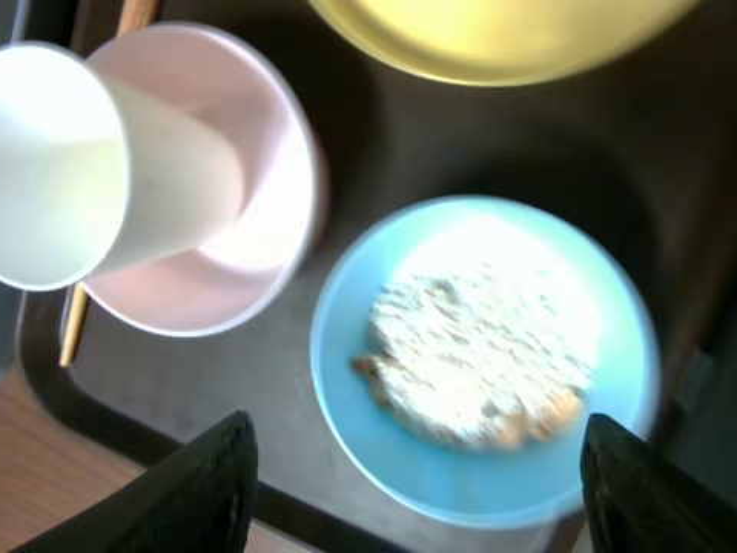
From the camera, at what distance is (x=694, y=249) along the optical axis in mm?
189

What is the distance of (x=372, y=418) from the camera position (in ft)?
0.691

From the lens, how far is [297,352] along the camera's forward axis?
247 millimetres

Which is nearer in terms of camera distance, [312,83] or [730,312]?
[730,312]

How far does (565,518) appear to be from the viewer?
0.714ft

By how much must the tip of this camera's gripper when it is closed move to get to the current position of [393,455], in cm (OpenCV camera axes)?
(0.2, 3.9, 11.0)

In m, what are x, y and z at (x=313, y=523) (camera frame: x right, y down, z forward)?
(-0.027, 0.124, 0.254)

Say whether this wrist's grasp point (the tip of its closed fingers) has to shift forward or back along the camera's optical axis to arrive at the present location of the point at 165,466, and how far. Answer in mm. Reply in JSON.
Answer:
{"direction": "back", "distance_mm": 21}

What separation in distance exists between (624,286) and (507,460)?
0.088 m

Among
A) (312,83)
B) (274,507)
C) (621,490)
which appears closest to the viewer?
(621,490)

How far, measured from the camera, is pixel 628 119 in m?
0.192

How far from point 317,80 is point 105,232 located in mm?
111

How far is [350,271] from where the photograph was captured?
19.2cm

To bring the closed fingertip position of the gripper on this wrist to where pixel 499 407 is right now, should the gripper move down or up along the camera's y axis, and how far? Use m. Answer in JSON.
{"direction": "down", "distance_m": 0.021}

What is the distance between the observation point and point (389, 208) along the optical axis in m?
0.225

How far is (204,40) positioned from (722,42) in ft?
0.646

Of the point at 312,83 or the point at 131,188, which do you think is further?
the point at 312,83

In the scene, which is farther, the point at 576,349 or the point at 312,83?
the point at 312,83

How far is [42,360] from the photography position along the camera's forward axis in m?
0.278

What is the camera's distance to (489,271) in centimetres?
20.1

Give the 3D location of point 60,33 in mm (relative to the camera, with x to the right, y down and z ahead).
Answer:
(-143, -114, 244)

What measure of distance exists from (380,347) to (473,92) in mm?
117

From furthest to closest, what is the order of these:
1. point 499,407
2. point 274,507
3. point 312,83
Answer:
point 274,507 → point 312,83 → point 499,407

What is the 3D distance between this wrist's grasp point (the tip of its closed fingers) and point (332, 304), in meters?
0.106

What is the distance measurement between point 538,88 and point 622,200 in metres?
0.058

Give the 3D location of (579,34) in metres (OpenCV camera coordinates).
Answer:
(0.083, -0.095, 0.188)

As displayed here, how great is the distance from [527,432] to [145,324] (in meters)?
0.165
